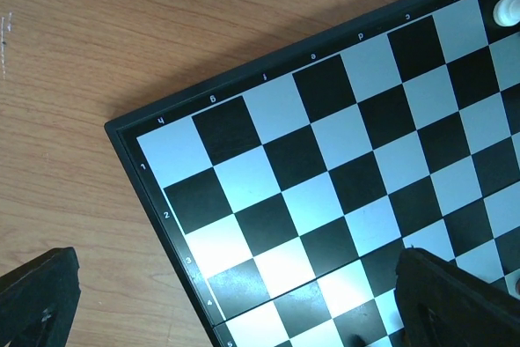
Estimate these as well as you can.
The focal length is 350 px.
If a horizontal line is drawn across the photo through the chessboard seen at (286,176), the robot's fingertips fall below it.
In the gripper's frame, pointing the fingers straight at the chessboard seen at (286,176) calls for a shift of 3 centimetres right and 3 centimetres down.
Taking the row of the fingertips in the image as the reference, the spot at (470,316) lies below it.
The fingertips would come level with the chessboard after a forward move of 11 centimetres.
